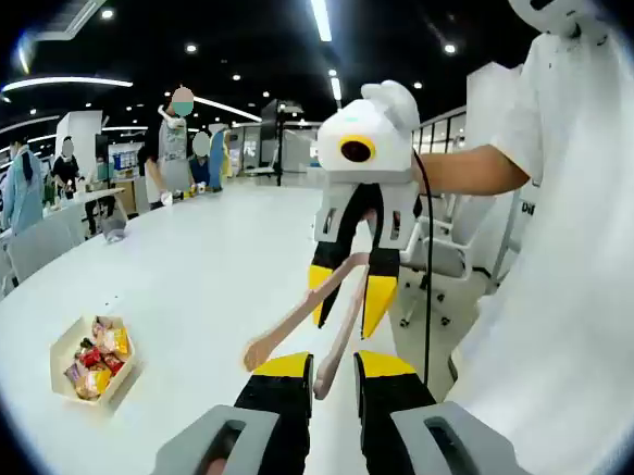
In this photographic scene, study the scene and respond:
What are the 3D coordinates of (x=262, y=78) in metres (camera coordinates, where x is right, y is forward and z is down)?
(-1.206, 4.002, -3.402)

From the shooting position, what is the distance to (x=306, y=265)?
0.60m

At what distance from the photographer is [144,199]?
369.8 centimetres

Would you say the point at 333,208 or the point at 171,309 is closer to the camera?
the point at 333,208

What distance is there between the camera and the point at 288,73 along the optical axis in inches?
147.63

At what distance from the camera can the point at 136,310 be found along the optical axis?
1.156 feet

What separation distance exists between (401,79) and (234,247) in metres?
4.37

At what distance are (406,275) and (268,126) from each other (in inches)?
77.17

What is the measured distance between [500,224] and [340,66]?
11.861 ft

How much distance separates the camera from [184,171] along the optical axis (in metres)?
1.35

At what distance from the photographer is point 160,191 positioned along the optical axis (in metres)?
1.23

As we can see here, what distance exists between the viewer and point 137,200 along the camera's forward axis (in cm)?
355.0

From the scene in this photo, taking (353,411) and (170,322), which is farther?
(170,322)

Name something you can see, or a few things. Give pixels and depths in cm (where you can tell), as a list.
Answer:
- large white table (214, 259): 60.0 cm
- pale boat-shaped container (61, 351)

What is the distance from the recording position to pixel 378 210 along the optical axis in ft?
0.64

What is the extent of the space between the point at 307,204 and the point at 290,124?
5.36 m

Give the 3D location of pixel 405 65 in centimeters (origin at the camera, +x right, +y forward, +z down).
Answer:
(139.5, 281.1, -285.0)

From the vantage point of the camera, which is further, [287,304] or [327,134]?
[287,304]
